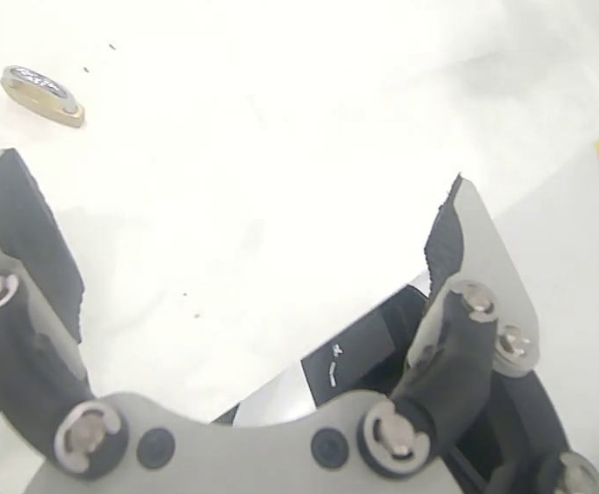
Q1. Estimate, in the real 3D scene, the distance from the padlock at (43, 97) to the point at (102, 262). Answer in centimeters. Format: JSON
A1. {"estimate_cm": 10.7}

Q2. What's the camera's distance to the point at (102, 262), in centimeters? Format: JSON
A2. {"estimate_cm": 25.7}

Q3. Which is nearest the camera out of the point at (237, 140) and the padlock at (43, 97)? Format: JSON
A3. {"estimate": "padlock at (43, 97)"}

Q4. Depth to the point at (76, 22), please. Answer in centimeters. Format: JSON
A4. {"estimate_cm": 23.4}

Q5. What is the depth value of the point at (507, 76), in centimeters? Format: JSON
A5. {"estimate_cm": 42.0}

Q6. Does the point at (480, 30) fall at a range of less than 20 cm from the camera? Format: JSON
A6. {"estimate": false}

